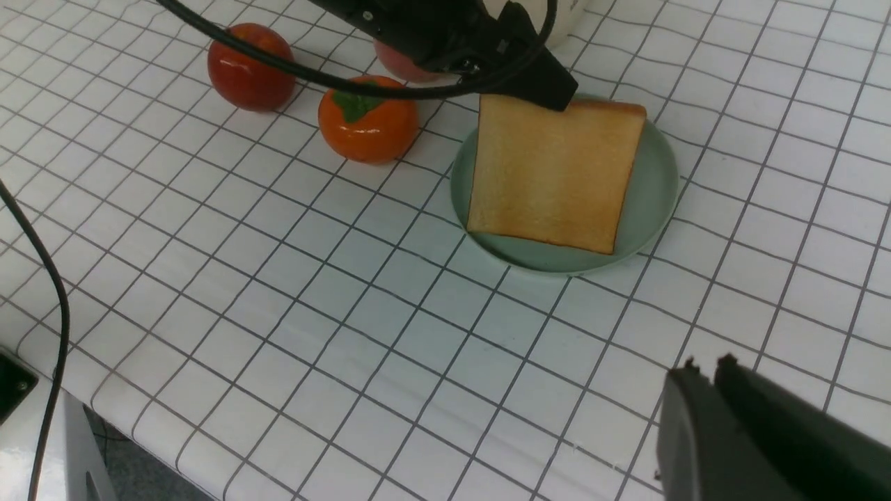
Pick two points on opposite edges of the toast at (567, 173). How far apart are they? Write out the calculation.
Real span ≈ 11.9 cm
Opposite edges: (476, 163), (628, 180)
Apparent span = √((628 − 476)² + (180 − 163)²) = 153 px
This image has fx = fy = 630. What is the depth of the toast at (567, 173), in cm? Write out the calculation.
Depth = focal length × real span / apparent span = 630 × 11.9 / 153 = 49.0 cm
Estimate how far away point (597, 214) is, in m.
0.49
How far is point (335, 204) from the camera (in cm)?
57.1
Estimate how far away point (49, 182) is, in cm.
64.3
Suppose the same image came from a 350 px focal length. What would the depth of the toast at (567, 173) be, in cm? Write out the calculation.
Depth = focal length × real span / apparent span = 350 × 11.9 / 153 = 27.2 cm
